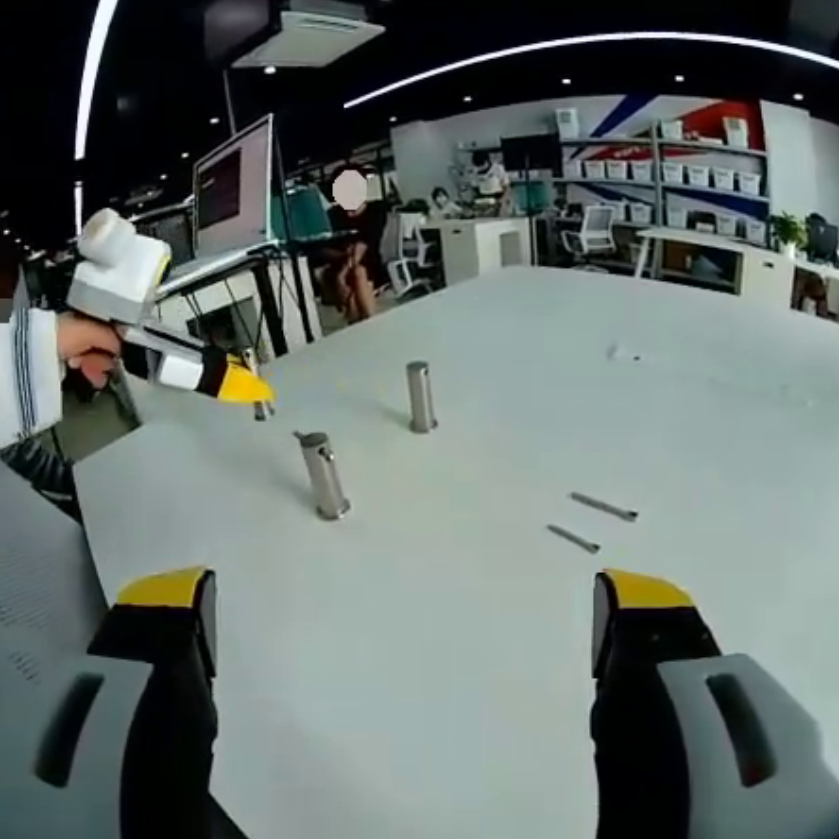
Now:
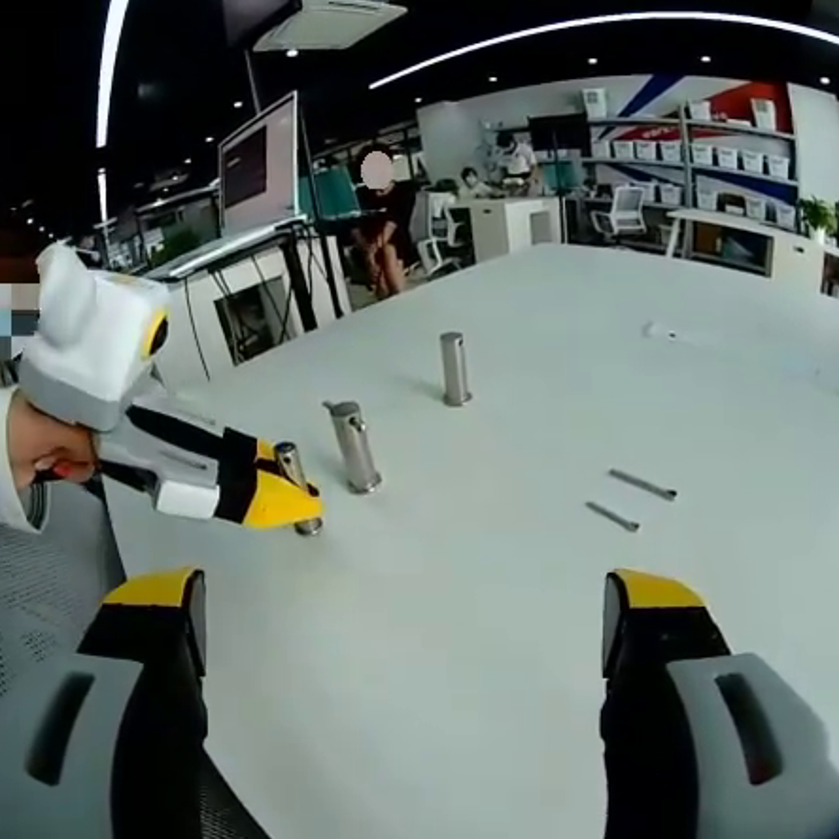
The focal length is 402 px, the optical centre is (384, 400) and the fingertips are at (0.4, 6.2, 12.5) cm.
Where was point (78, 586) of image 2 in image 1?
[62, 610]
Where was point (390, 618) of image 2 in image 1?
[361, 638]
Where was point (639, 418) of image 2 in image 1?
[602, 442]
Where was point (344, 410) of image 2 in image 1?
[314, 441]
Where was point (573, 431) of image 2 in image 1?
[536, 456]
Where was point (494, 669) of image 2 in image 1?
[464, 685]
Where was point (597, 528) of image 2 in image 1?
[558, 549]
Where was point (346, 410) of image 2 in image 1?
[315, 441]
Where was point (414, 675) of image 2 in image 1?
[388, 691]
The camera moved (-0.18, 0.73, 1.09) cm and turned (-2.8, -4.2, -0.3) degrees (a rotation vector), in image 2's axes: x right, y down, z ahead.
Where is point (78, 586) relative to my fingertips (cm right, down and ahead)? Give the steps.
Match in image 1: (62, 610)
Lens distortion: too large to triangulate
Depth by eye ≈ 21.0 cm
Right of the camera ≈ -22.9 cm
Down from the camera ≈ 13.9 cm
From the fingertips = (right, down, depth) − fingertips = (-22.9, 13.9, 21.0) − (0.4, 6.2, 12.5) = (-23.3, 7.7, 8.5) cm
Between the fingers? no
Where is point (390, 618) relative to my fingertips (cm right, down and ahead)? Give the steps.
Match in image 1: (361, 638)
Lens distortion: too large to triangulate
Depth by eye ≈ 18.8 cm
Right of the camera ≈ 0.3 cm
Down from the camera ≈ 11.4 cm
From the fingertips = (right, down, depth) − fingertips = (0.3, 11.4, 18.8) − (0.4, 6.2, 12.5) = (-0.1, 5.2, 6.3) cm
Between the fingers? no
